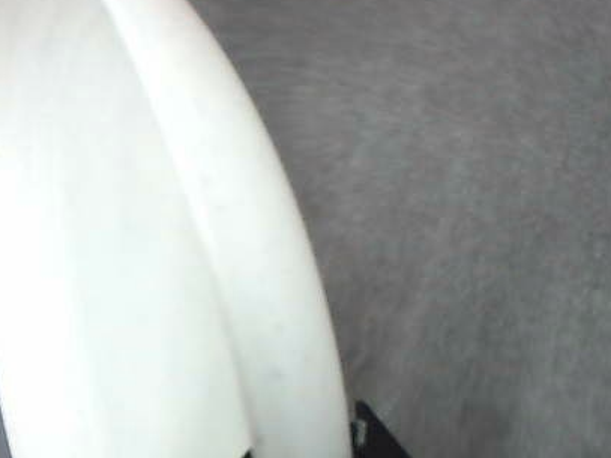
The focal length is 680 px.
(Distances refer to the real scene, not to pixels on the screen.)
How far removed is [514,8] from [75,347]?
0.17 metres

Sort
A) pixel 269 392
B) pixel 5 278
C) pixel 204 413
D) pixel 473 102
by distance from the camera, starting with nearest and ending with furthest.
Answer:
1. pixel 269 392
2. pixel 204 413
3. pixel 473 102
4. pixel 5 278

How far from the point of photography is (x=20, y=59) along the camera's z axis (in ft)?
0.64

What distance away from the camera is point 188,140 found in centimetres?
7.9

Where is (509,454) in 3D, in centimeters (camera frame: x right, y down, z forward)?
(5.6, 6.2, 18.4)

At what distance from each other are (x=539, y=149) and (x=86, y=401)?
0.526ft

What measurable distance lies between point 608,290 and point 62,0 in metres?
0.16

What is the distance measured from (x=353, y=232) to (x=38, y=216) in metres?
0.10

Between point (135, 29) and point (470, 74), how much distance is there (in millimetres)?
143

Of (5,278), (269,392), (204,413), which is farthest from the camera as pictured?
(5,278)

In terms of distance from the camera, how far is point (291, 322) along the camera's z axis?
80 mm

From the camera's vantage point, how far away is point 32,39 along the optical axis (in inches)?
7.43

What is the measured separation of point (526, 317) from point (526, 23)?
86mm

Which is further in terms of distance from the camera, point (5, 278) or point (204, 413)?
point (5, 278)

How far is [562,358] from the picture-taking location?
7.17 inches

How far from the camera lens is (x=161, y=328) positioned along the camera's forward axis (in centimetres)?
18.5

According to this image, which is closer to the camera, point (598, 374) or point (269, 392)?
point (269, 392)

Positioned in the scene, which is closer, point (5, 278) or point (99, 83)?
point (99, 83)

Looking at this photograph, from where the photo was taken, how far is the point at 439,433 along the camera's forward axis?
194 mm

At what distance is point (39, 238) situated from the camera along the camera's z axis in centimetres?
22.4

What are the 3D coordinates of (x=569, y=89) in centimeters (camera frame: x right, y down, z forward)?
(7.4, -3.9, 19.3)

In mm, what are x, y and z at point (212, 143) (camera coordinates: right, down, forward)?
(-11, -10, 81)

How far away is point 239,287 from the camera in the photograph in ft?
0.25
